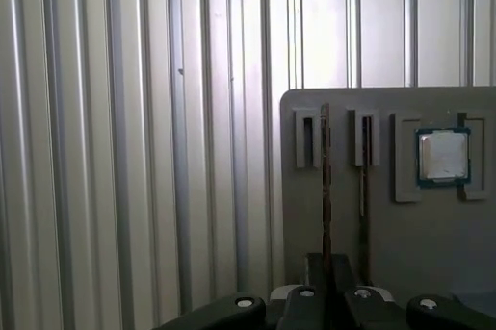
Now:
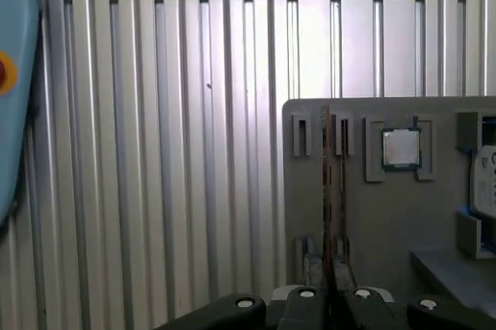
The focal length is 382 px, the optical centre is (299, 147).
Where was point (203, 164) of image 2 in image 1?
[173, 177]
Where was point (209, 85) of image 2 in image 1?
[181, 70]
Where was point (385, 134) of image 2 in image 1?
[422, 137]
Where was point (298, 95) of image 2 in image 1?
[301, 85]
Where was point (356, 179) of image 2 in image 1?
[382, 198]
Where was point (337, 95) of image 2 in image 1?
[354, 85]
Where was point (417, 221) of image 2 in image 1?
[462, 255]
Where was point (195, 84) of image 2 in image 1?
[162, 68]
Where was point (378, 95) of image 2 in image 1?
[409, 85]
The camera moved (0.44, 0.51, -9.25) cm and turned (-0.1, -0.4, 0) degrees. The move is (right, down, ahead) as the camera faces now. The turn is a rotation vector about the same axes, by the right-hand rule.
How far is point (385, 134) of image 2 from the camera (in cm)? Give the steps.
Same point in image 1: (422, 137)
Lens distortion: small
With the camera's turn undone = (422, 137) rotated by (0.1, 0.4, 0) degrees = (425, 136)
Parallax in x = 425 − 385 = 40 px
Pixels from centre = 425 − 299 = 126 px
Depth = (focal length × move right − pixels from centre × move ahead) ÷ parallax = (382 × 0.44 − 126 × (-9.25)) ÷ 40 = (168.08 − (-1165.5)) ÷ 40 = 1333.58 ÷ 40 = 33.3 cm
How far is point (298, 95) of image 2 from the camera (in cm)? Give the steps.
Same point in image 1: (301, 85)
Lens distortion: small
With the camera's turn undone = (301, 85) rotated by (0.1, 0.4, 0) degrees = (304, 84)
Parallax in y = 84 − 95 = -11 px
Pixels from centre = 84 − 147 = -63 px
Depth = (focal length × move down − pixels from centre × move ahead) ÷ parallax = (382 × 0.51 − (-63) × (-9.25)) ÷ (-11) = (194.82 − 582.75) ÷ (-11) = -387.93 ÷ (-11) = 35.3 cm
